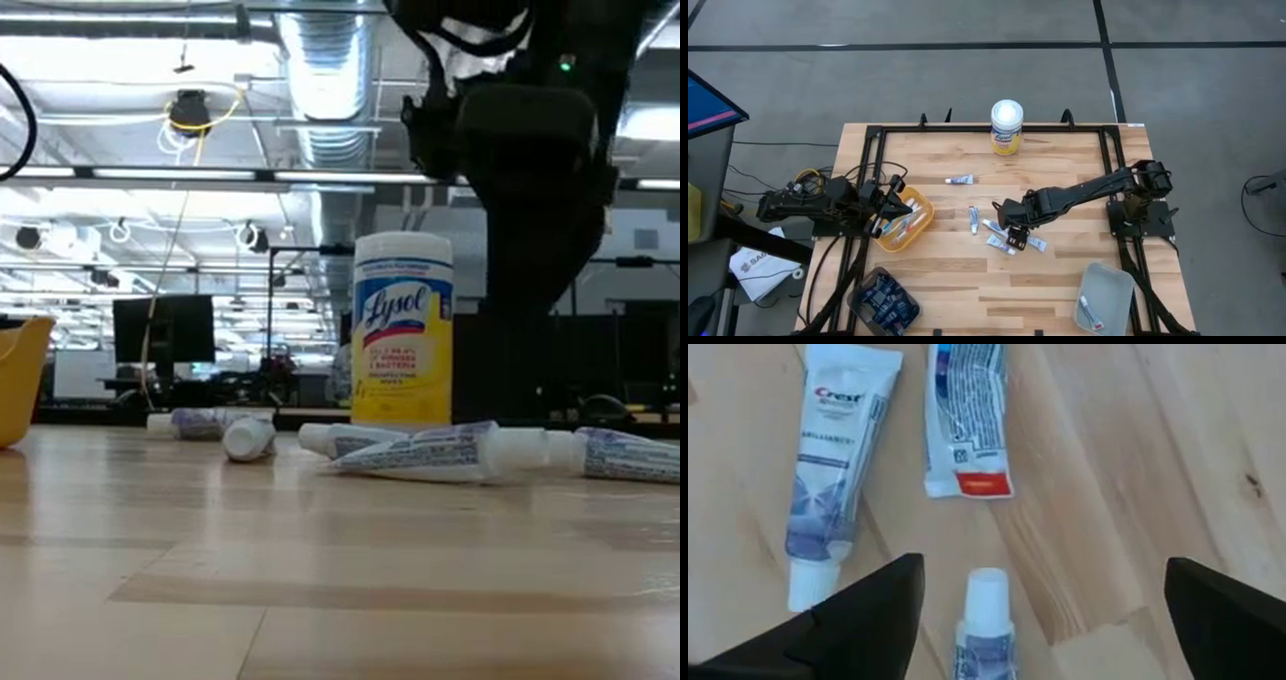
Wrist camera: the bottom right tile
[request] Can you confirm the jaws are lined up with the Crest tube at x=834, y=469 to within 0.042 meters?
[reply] no
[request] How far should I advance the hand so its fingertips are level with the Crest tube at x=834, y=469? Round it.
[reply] 0.06 meters
